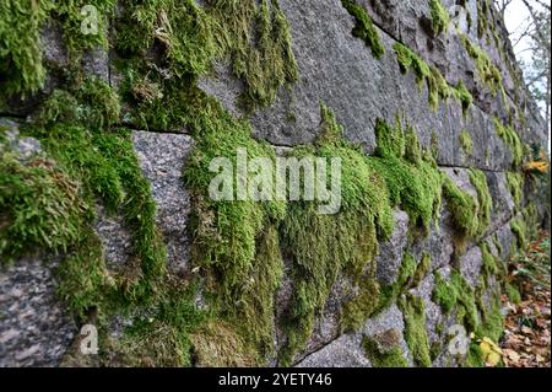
The thick moss patch located at <431, 79> to the moss clump located at <334, 239>, how far, in m? Answer: 0.99
Estimate depth: the moss clump located at <334, 239>. [m] Answer: 1.10
Estimate depth: the thick moss patch located at <431, 79>. [m] Answer: 1.79
